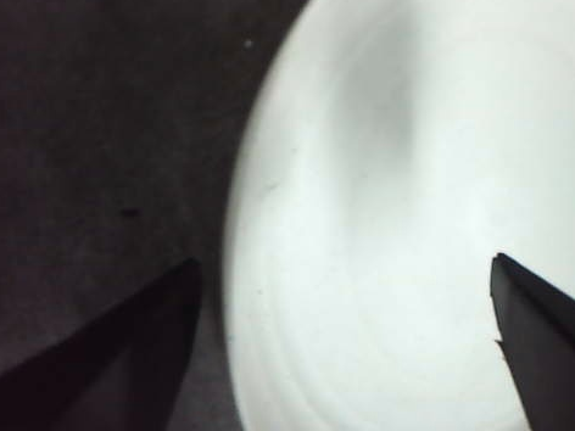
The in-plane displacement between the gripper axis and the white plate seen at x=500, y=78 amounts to 4.8 cm right and 2.7 cm up.
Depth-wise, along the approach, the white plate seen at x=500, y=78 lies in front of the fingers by 6.7 cm.
